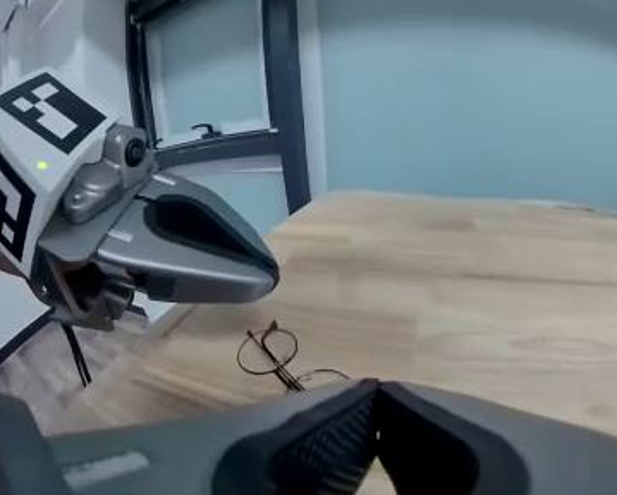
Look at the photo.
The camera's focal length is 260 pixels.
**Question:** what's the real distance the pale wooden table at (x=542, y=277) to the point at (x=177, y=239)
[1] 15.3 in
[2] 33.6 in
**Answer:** 1

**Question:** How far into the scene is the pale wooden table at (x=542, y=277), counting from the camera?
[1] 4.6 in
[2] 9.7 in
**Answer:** 2

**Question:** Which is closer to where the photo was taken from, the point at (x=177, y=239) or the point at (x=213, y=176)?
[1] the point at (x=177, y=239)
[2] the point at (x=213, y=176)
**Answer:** 1

